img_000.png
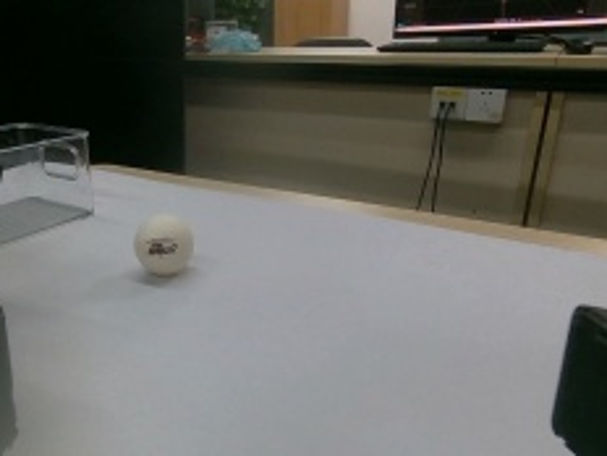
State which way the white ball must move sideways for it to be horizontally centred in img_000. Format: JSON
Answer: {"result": "right"}
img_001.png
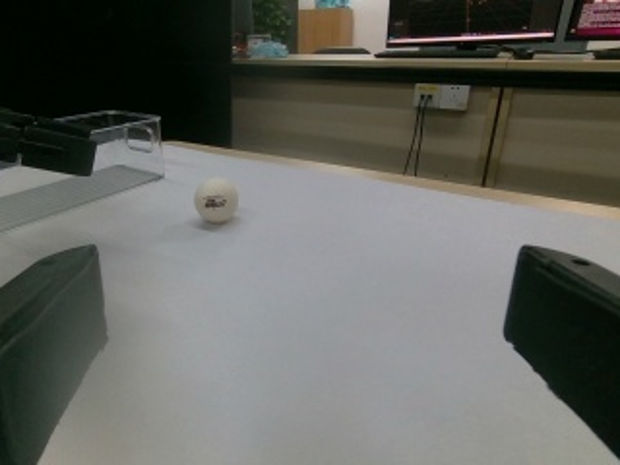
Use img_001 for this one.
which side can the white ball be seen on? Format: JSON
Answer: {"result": "left"}
